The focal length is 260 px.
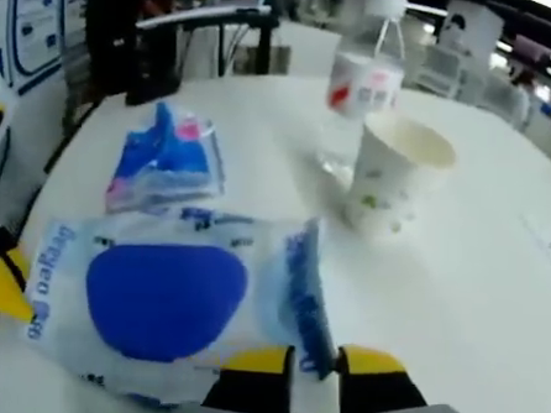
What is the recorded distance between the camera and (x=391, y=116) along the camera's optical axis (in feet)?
0.571

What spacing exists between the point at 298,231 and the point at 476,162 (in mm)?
342

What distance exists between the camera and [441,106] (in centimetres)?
52.2

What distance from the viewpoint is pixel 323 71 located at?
5.740 ft

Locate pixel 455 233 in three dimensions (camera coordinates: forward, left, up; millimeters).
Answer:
(203, -167, -22)

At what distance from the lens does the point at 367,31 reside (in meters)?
0.163

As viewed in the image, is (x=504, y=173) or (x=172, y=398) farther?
(x=504, y=173)

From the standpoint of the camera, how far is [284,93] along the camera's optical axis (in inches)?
16.31

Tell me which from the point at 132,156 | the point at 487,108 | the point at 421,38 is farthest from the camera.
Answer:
the point at 421,38

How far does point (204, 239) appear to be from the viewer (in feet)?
0.564

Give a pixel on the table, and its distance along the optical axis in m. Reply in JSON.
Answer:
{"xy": [497, 288], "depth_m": 0.156}

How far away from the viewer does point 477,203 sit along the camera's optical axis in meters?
0.242

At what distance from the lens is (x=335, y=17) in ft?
13.132

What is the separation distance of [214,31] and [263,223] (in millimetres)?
1526

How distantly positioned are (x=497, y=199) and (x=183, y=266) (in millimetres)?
365

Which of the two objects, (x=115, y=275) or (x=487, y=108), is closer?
(x=115, y=275)

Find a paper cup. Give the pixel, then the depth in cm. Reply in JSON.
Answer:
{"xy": [392, 178], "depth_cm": 14.5}

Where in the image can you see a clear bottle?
[368, 72]

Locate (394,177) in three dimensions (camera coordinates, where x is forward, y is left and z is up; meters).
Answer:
(0.143, -0.069, 0.018)

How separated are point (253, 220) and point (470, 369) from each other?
0.608 ft
